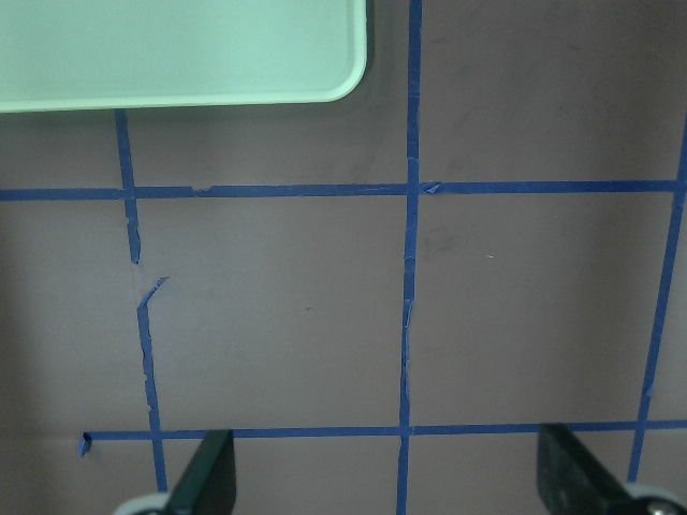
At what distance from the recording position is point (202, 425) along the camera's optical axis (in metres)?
0.482

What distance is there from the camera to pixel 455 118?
0.413 meters

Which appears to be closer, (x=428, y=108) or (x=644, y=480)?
(x=428, y=108)

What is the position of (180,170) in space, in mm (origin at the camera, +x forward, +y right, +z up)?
(419, -138, 75)

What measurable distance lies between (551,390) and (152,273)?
0.388 m

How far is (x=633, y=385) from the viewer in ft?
1.574

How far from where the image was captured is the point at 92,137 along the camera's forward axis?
411 millimetres

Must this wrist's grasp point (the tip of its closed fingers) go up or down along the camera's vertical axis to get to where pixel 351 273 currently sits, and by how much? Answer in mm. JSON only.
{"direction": "up", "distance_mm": 45}

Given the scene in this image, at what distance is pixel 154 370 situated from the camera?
0.466m

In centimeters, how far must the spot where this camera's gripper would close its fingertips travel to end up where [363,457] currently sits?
36.2

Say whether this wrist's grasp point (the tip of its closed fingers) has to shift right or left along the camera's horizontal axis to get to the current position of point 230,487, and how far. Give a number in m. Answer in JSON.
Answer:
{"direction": "left", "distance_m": 0.045}

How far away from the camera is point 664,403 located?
486 millimetres

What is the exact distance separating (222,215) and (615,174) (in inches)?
13.36

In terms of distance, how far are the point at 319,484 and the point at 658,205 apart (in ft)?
1.352

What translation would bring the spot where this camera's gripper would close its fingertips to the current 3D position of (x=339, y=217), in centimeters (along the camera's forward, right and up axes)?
(27.2, -1.7, 9.4)

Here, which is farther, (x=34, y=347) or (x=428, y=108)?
(x=34, y=347)

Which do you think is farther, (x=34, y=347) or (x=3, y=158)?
(x=34, y=347)

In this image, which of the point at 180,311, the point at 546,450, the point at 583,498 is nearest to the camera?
the point at 583,498

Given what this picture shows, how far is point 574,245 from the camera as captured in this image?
44.2 cm

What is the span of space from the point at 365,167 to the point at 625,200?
0.228m

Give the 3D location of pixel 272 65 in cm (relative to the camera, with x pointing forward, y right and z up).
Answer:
(39.7, -5.8, 15.4)

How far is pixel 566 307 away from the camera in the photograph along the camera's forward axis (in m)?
0.458

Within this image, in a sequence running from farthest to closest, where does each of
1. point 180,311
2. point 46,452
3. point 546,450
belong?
1. point 46,452
2. point 180,311
3. point 546,450

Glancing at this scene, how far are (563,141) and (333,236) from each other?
8.27 inches

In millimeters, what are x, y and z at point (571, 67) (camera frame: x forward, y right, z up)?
(403, 184, 156)

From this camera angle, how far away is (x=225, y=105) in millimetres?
406

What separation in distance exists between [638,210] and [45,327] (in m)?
0.540
